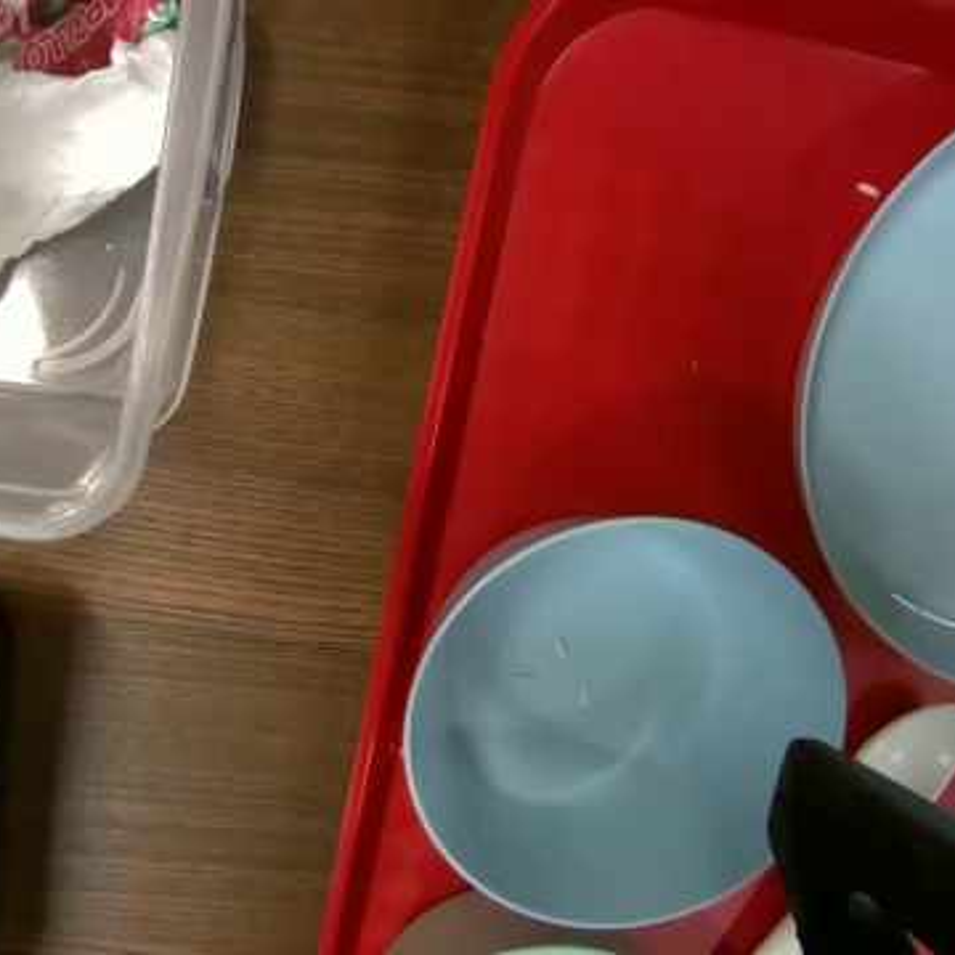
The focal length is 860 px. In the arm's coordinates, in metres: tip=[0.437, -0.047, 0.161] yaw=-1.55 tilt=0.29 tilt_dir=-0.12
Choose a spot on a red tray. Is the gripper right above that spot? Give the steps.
Red tray: pixel (699, 123)
Spot straight below the gripper: (336, 495)
Offset right in the image ≈ 0.100 m
Offset up in the image ≈ 0.108 m
Image right, in the arm's axes = (cos(yaw), sin(yaw)) = (cos(-1.55), sin(-1.55)) = (0.021, -1.000)
Image up, in the arm's axes = (-sin(yaw), cos(yaw)) = (1.000, 0.021)
Move = offset right * image right + offset up * image up = 0.100 * (0.021, -1.000) + 0.108 * (1.000, 0.021) = (0.110, -0.098) m
New position = tip + move = (0.437, -0.047) + (0.110, -0.098) = (0.547, -0.145) m
Distance to move = sqrt(0.110^2 + (-0.098)^2) = 0.147 m
Lined up (within 0.02 m)? 0.147 >= 0.02, so no
